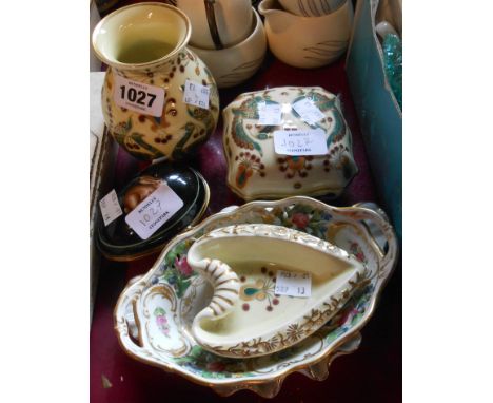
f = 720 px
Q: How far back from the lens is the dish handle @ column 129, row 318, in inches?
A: around 19.5 in
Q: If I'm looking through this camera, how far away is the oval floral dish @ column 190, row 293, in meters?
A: around 0.521 m
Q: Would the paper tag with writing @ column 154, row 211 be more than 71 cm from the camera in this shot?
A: no
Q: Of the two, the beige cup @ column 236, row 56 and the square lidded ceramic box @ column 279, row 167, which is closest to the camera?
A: the square lidded ceramic box
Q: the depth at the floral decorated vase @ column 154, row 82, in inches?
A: around 20.7 in
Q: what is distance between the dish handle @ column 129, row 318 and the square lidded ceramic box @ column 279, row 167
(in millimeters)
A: around 159 mm
